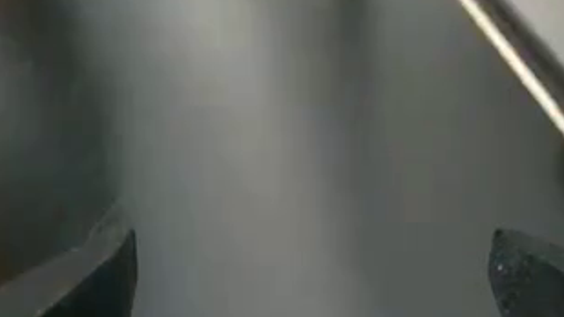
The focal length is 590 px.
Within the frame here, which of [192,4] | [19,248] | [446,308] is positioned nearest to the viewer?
[446,308]

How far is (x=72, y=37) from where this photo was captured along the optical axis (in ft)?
1.348

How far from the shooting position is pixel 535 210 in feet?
0.938

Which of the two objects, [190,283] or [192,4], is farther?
[192,4]

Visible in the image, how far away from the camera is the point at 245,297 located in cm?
26.9

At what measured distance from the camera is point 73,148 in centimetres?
33.9

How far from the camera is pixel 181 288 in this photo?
27.5cm

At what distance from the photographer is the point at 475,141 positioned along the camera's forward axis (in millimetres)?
317

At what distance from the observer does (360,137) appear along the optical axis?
32.6cm

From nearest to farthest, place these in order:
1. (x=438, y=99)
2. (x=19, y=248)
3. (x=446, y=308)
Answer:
1. (x=446, y=308)
2. (x=19, y=248)
3. (x=438, y=99)

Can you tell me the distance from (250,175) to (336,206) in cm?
5.0

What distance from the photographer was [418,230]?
28.5 cm

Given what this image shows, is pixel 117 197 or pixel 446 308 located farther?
pixel 117 197

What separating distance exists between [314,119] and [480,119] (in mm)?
91

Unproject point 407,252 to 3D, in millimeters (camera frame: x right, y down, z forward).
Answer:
(58, 43, 277)

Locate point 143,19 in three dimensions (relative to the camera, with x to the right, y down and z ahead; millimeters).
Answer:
(-99, -99, 416)

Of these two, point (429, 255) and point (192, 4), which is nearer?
point (429, 255)

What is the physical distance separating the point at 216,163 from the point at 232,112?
3.9 centimetres

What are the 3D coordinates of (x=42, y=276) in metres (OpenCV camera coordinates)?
(-0.034, 0.016, 0.082)

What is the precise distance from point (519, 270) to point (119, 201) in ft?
0.812

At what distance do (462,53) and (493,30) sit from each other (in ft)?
0.101

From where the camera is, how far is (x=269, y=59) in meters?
0.374

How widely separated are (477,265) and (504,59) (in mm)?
145
